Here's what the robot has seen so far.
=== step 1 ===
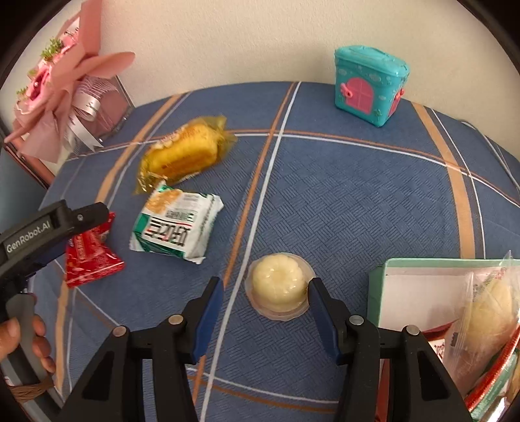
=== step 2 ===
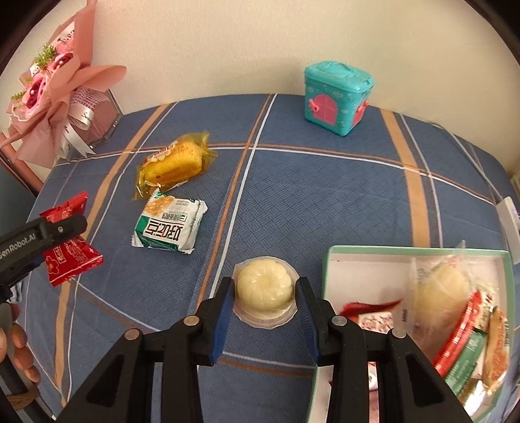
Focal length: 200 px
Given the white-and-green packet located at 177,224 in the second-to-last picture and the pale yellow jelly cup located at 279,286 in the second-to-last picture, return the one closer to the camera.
the pale yellow jelly cup
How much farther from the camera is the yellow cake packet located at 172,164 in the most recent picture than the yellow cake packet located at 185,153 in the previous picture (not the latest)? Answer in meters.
0.045m
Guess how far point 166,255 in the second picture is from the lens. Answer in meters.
0.190m
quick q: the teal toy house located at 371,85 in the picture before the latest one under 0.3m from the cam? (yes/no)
yes
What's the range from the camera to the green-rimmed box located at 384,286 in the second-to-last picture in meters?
0.092m
